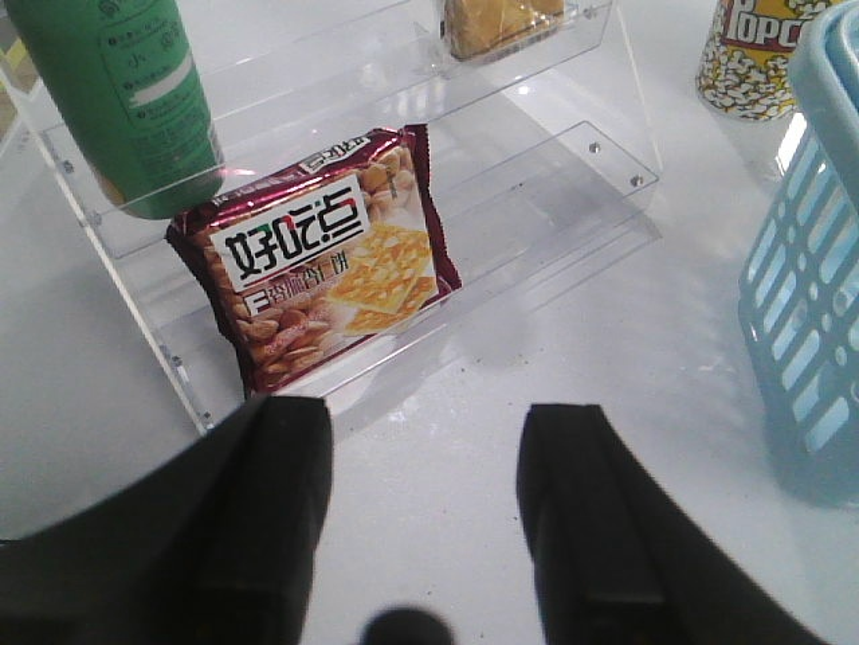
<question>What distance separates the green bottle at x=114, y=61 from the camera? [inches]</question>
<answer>around 10.9 in</answer>
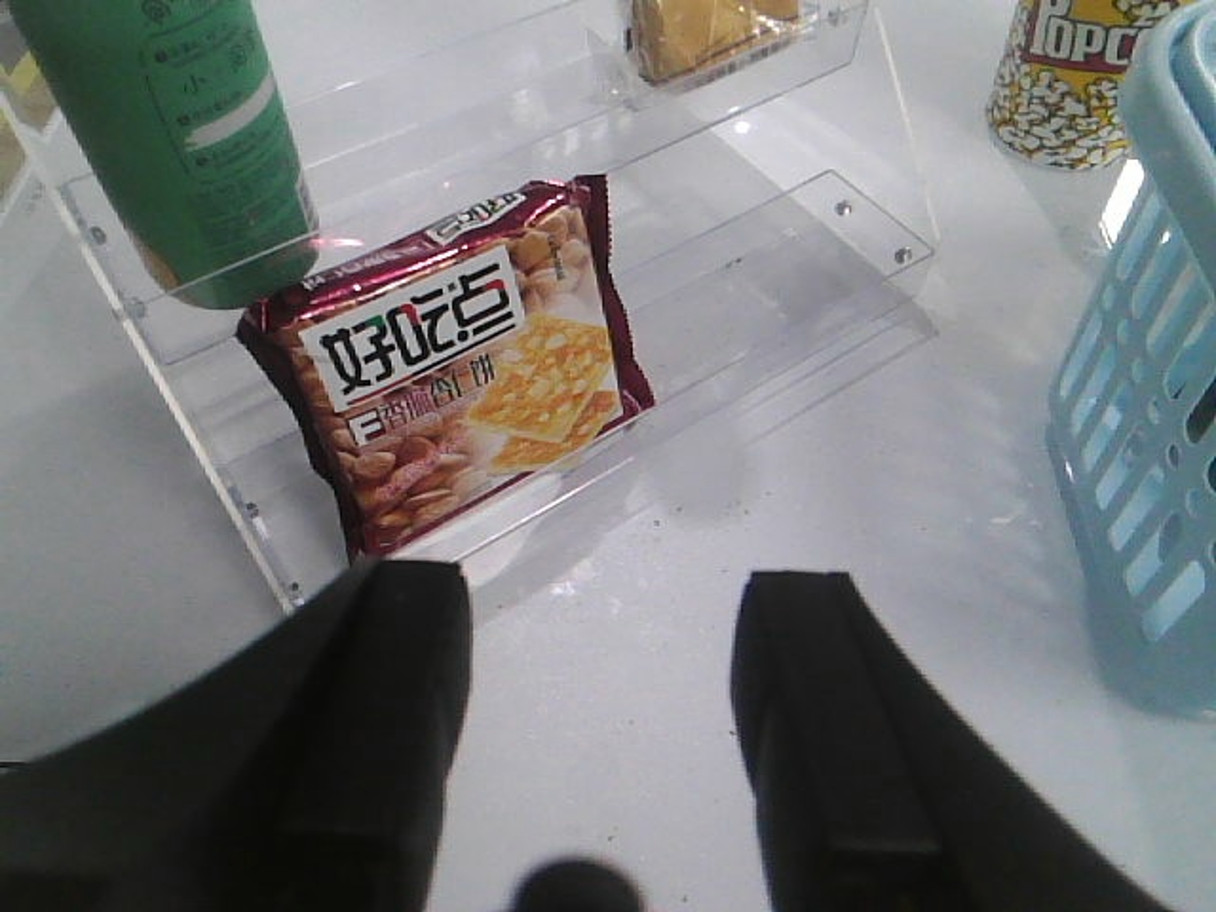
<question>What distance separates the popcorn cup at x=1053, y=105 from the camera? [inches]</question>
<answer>around 20.8 in</answer>
